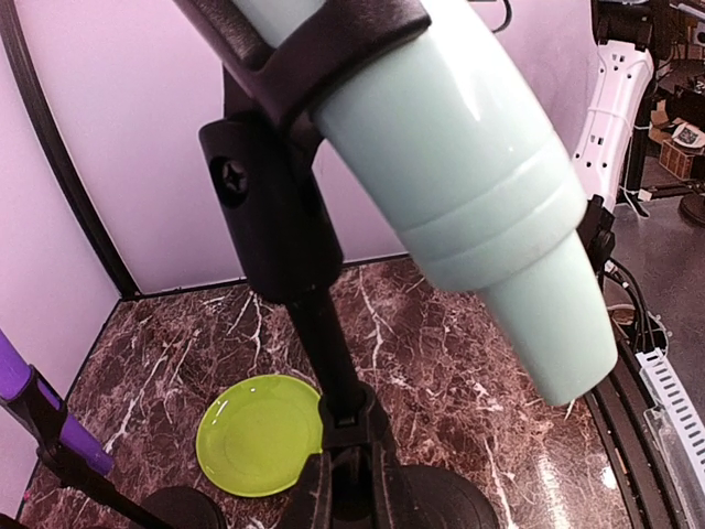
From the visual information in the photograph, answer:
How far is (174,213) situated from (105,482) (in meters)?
0.492

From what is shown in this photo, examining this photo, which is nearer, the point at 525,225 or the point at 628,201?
the point at 525,225

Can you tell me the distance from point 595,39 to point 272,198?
1.511ft

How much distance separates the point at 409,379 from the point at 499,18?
50.5cm

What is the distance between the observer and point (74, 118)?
50.7cm

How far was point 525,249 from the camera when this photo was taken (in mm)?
71

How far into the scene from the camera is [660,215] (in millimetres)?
518

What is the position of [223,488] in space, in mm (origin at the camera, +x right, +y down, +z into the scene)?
(-119, 220, 317)

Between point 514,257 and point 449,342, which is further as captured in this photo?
point 449,342

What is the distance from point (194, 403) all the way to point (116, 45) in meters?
0.540

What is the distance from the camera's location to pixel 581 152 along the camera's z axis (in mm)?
346

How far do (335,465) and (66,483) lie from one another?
0.828 ft

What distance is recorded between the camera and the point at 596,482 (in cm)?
25.4

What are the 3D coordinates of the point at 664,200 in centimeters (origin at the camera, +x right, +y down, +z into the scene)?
(63.6, -13.0, 55.0)

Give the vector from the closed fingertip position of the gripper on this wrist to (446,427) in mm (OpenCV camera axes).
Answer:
(102, 108, 255)

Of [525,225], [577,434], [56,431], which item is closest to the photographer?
[525,225]

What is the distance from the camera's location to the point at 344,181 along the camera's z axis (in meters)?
0.585

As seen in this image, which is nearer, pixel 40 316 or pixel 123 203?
pixel 40 316

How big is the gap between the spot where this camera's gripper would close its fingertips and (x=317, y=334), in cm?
3.8

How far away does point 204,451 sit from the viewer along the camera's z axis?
0.356 m

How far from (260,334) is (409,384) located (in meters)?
0.220

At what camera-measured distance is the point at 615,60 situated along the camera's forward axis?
298 mm

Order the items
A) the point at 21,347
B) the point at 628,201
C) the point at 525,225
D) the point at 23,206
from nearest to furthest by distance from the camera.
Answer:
the point at 525,225
the point at 21,347
the point at 23,206
the point at 628,201

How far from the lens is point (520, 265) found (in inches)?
2.85

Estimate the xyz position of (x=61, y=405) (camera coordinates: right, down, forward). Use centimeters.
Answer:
(-21.5, 10.6, 21.8)

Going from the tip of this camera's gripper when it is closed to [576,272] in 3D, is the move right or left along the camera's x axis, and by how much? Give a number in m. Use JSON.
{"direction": "right", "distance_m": 0.052}

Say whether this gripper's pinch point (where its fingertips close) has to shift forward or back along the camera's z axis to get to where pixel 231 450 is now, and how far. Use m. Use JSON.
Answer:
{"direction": "forward", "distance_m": 0.270}
